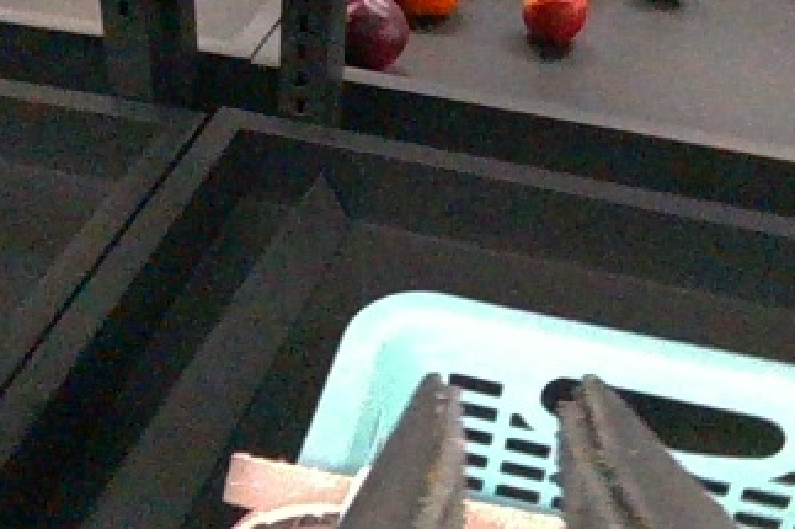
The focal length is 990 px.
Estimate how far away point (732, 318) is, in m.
0.763
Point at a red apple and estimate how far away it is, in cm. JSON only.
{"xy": [552, 3], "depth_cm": 113.4}
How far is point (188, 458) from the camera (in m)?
0.588
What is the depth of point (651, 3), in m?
1.291
